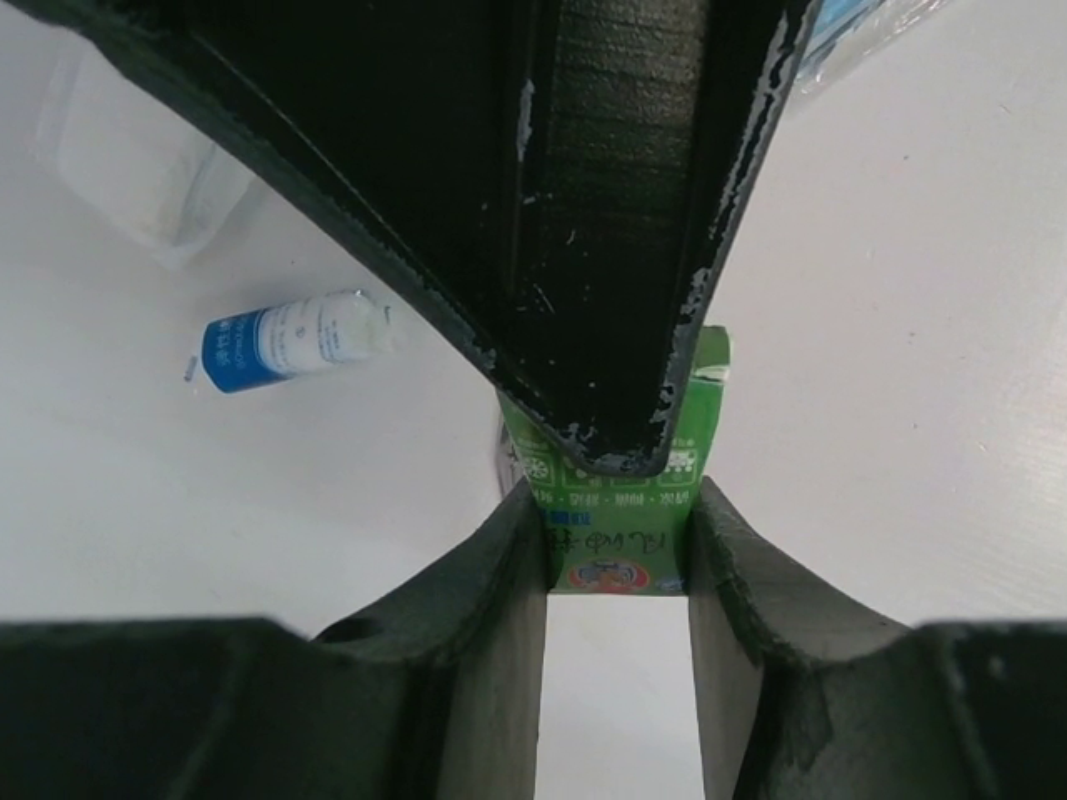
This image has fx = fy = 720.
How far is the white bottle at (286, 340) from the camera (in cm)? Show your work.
Real span: about 3.3 cm
Edges: (278, 305), (295, 376)
Span in the image = sqrt((295 - 278)^2 + (376 - 305)^2) = 73 px
Distance = focal length * real span / span in the image = 720 * 3.3 / 73 = 32.5 cm
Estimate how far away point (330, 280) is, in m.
0.333
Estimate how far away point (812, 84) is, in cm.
25.7
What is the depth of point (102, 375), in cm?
38.5
